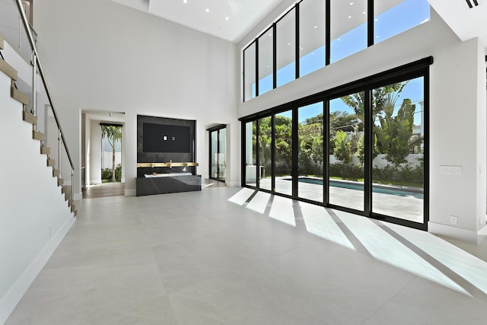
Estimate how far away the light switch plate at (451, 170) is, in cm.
341.0
